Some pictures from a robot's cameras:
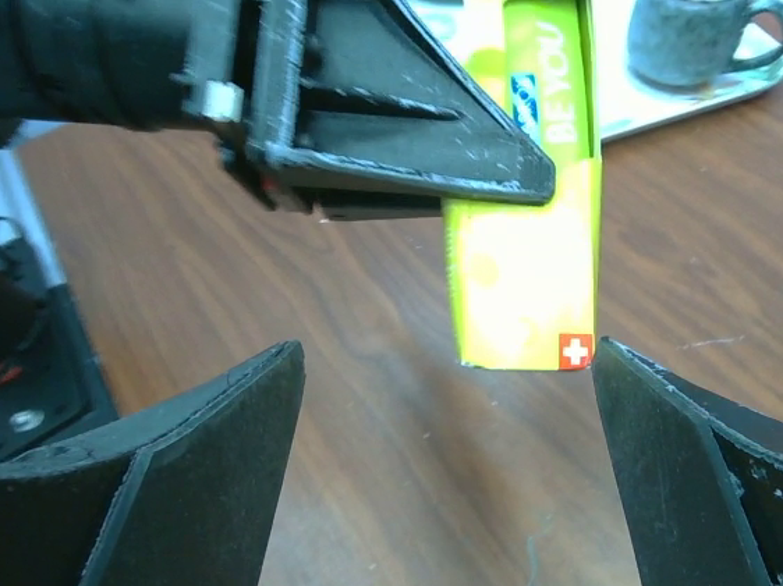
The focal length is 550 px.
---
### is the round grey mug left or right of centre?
Right

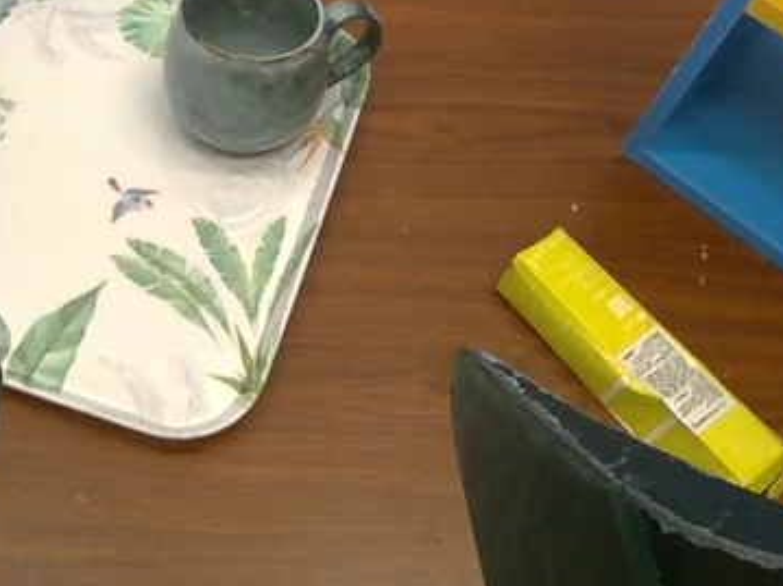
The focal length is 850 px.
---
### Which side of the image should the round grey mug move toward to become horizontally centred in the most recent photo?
Right

